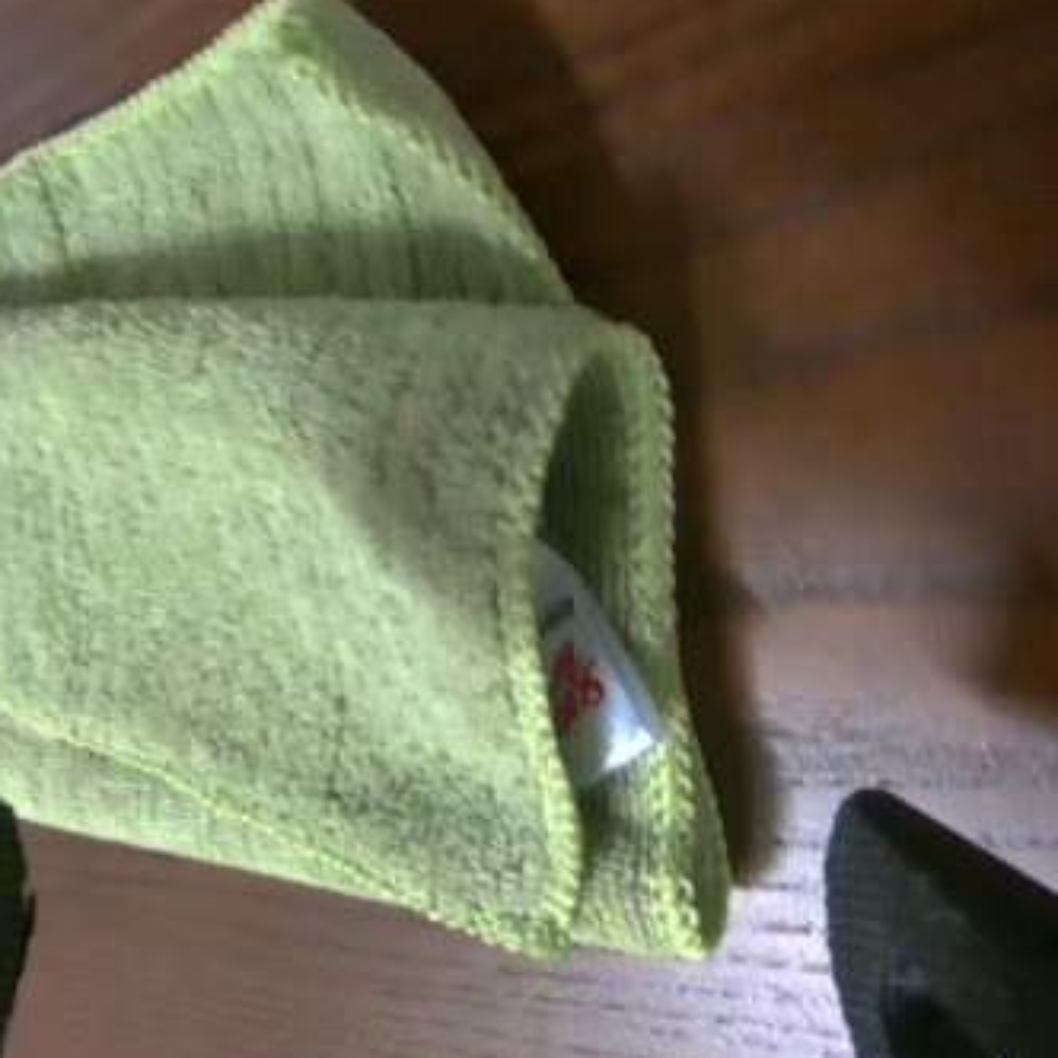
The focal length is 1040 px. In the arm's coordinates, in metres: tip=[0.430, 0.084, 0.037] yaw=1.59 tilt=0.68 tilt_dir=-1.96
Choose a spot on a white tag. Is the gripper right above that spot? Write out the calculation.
White tag: pixel (600, 705)
Going straight down, the gripper lands at: (570, 764)
Offset right in the picture ≈ 0.001 m
Offset up in the picture ≈ 0.005 m
Picture right, in the arm's axes = (cos(yaw), sin(yaw)) = (cos(1.59), sin(1.59)) = (-0.019, 1.000)
Picture up, in the arm's axes = (-sin(yaw), cos(yaw)) = (-1.000, -0.019)
Move = offset right × picture right + offset up × picture up = 0.001 × (-0.019, 1.000) + 0.005 × (-1.000, -0.019) = (-0.005, 0.001) m
Target = tip + move = (0.430, 0.084) + (-0.005, 0.001) = (0.425, 0.085) m
Distance to move = √((-0.005)² + 0.001²) = 0.005 m
Lined up (within 0.02 m)? 0.005 < 0.02, so yes
